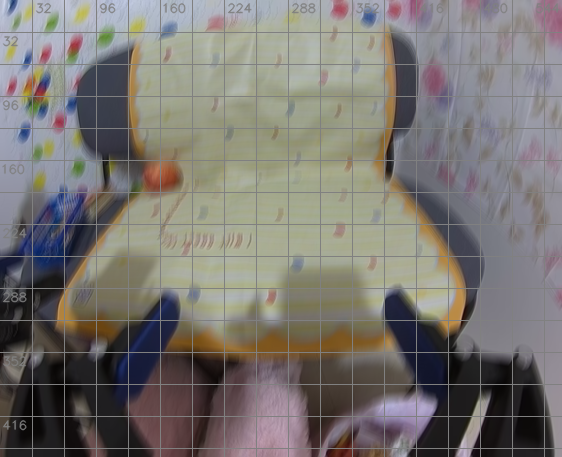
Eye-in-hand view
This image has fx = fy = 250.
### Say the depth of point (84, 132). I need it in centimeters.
45.7

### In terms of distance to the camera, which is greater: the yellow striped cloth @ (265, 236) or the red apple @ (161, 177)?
red apple

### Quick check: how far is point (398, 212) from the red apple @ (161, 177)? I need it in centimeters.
47.1

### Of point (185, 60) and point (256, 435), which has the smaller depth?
point (256, 435)

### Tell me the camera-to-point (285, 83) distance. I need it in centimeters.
44.4

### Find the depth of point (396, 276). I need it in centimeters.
29.5

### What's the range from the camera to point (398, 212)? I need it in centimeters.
40.5

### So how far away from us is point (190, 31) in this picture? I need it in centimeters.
39.0

